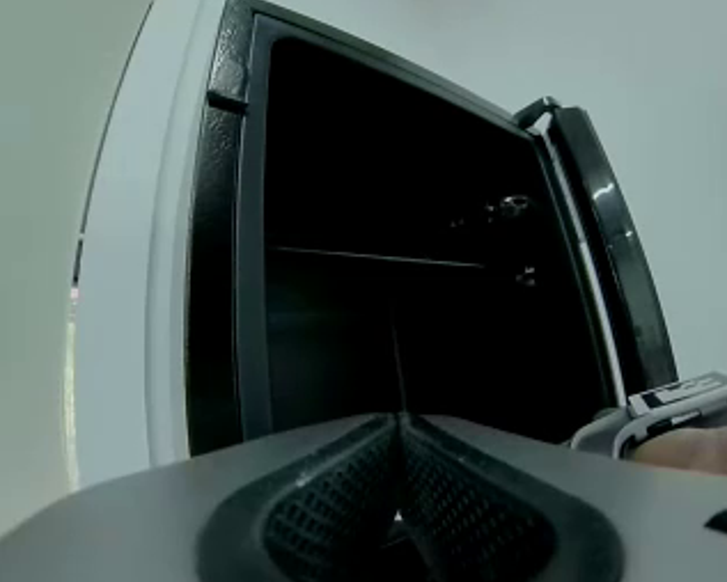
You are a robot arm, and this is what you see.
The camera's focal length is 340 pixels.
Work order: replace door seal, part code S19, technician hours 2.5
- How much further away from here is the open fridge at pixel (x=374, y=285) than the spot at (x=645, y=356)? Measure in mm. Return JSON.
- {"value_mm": 240}
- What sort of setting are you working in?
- Indoors, near a plain pale wall
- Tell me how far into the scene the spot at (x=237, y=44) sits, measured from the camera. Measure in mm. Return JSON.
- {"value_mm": 172}
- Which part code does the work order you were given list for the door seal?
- The part code listed for the door seal is S19.
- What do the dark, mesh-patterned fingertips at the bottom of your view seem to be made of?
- They seem to be made of a flexible rubber or plastic.
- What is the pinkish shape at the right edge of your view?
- It looks like part of a person's hand.
